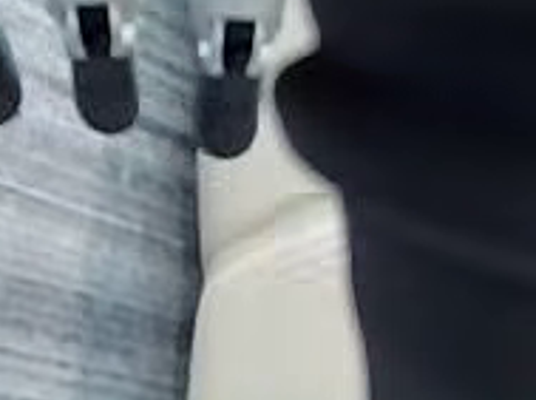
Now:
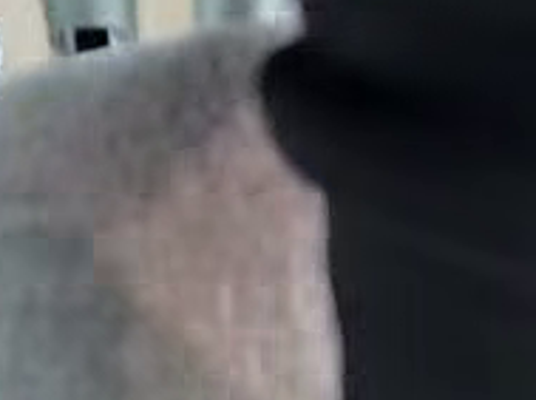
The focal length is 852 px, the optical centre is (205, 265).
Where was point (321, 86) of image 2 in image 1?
on the gripper
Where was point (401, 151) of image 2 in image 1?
on the gripper
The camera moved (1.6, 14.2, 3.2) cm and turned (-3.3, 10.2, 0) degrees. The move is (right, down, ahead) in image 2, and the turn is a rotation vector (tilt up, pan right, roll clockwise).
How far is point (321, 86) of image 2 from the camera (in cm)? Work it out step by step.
In image 1: it moves with the camera, so can't triangulate
Estimated depth ≈ 6.0 cm
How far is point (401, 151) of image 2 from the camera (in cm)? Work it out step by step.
In image 1: it moves with the camera, so can't triangulate
Estimated depth ≈ 5.4 cm
